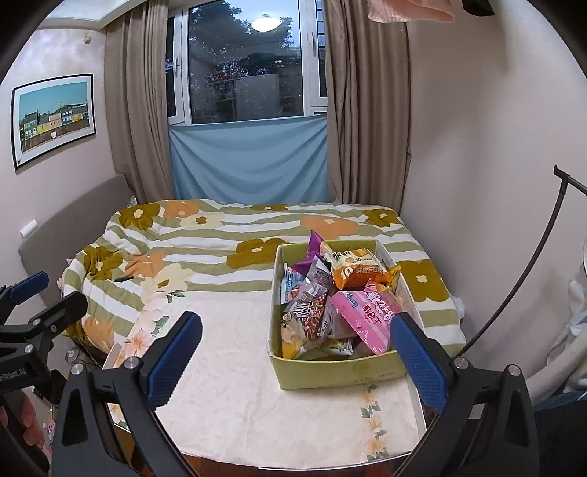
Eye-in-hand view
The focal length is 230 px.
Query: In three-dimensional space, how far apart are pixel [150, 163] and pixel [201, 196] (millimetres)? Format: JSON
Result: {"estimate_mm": 493}
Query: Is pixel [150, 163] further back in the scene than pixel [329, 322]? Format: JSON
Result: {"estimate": true}
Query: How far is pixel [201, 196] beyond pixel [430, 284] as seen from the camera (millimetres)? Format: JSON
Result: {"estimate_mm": 825}
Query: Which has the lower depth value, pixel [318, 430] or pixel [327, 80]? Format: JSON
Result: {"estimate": "pixel [318, 430]"}
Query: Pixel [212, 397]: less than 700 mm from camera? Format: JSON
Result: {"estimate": true}
